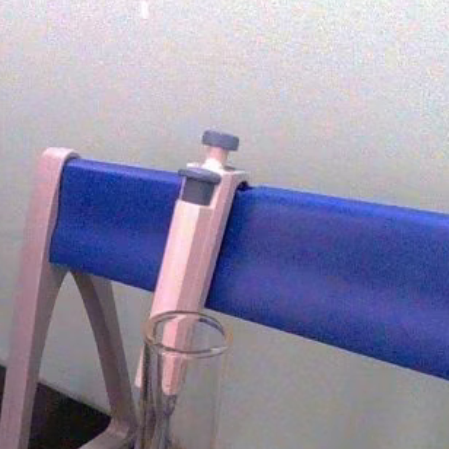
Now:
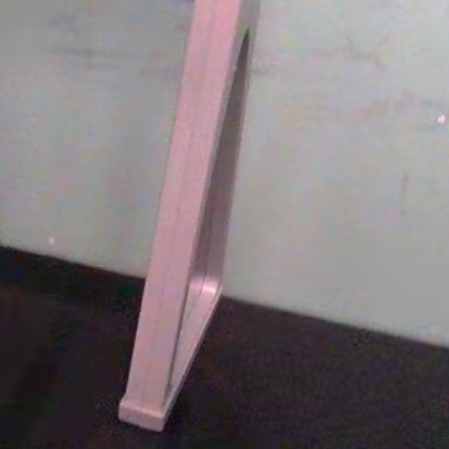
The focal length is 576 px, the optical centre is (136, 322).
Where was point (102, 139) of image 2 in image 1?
[343, 397]
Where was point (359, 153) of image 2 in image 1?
out of view
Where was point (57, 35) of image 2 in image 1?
hidden
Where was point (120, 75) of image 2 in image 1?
hidden
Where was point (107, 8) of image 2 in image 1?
hidden
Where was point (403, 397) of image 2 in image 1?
out of view
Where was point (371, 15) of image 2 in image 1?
out of view
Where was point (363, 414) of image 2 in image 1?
out of view
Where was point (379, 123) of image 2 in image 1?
out of view
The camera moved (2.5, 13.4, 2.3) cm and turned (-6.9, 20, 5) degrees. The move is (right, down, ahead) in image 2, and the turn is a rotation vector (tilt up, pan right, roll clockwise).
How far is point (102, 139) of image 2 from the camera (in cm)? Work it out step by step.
Match in image 1: (343, 397)
Lens distortion: small
Without the rotation = (343, 397) rotated by (6.9, -20, -5) degrees = (135, 316)
Shift in y = 316 - 139 = 177 px
Pixels from centre = 316 - 322 = -6 px
Depth = (focal length * move down - pixels from centre * move ahead) / shift = (576 * 13.4 - (-6) * 2.3) / 177 = (7718.4 - (-13.8)) / 177 = 7732.2 / 177 = 43.7 cm
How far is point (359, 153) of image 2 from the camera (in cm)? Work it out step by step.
Match in image 1: out of view, so can't triangulate
Depth by eye ≈ 38.3 cm
